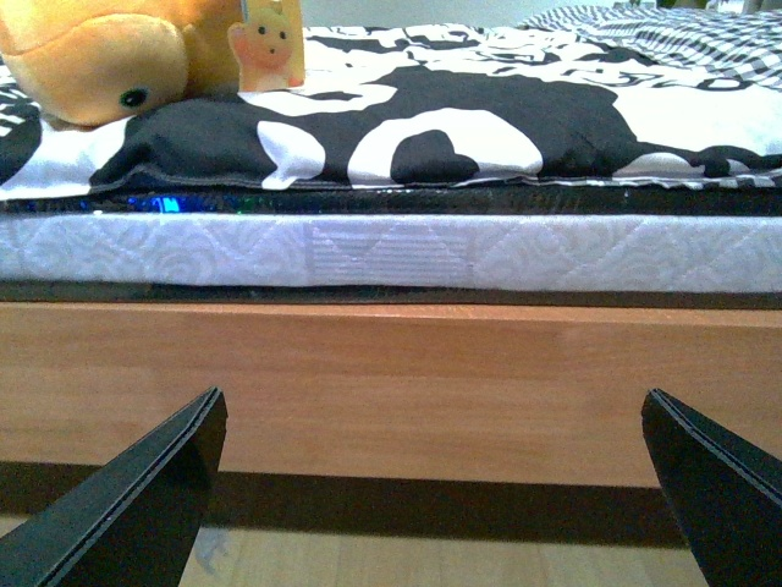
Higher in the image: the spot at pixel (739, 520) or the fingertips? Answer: the fingertips
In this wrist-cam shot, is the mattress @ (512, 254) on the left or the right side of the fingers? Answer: right
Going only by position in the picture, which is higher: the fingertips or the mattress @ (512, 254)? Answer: the mattress @ (512, 254)
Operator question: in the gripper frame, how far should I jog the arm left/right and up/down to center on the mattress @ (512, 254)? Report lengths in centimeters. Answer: right: 6.8; down: 6.1
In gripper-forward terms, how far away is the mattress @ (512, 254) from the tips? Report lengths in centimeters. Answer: 20.7
